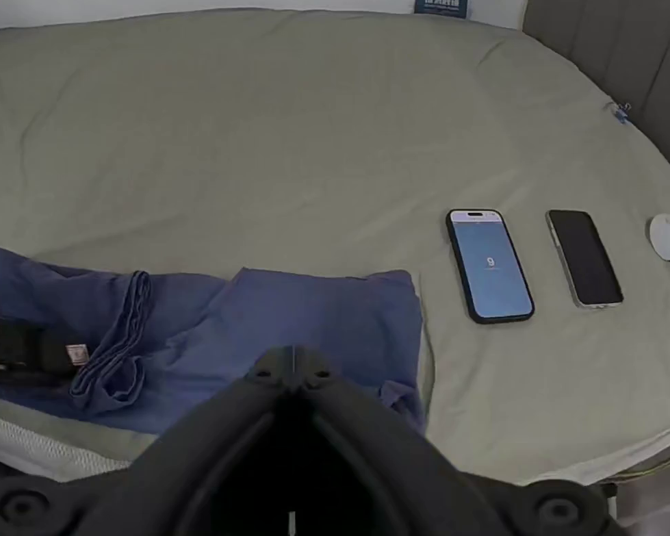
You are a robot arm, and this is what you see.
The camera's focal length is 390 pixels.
closer to viewer point [75, 6] vs point [445, 400]: point [445, 400]
point [245, 118] compared to point [113, 276], nearer: point [113, 276]
depth of point [293, 369]: 0.101 m
point [83, 415] depth (from camera): 0.269 m
point [64, 291] camera range: 0.290 m
